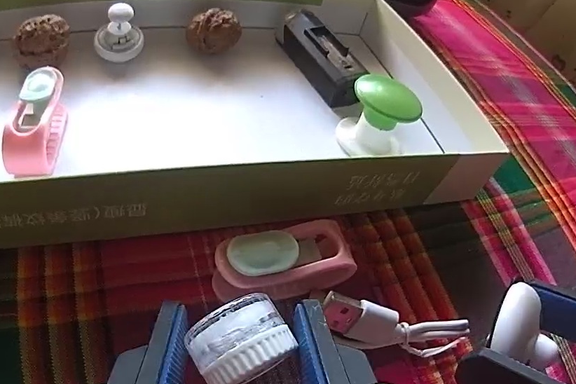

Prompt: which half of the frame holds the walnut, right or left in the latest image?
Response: left

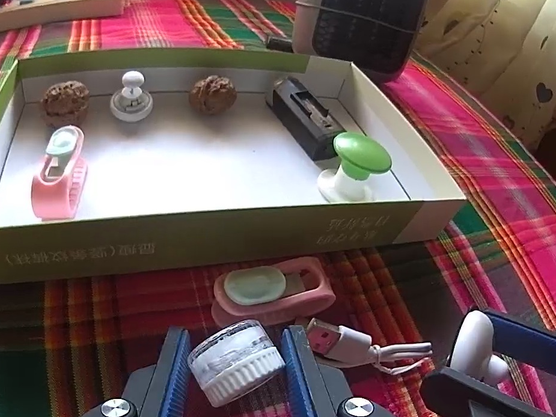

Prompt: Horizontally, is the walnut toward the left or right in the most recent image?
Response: left

